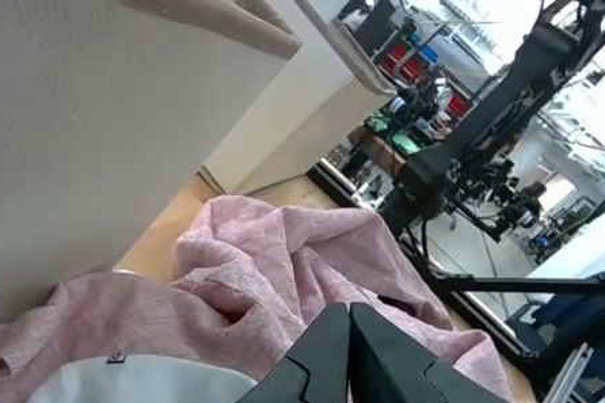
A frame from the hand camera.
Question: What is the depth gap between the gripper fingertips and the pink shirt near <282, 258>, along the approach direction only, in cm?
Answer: Approx. 19.7 cm.

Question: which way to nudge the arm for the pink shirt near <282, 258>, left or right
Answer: Should be left.

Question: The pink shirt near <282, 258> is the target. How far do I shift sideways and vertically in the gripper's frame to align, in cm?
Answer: Shift 3.1 cm left and 5.9 cm down.

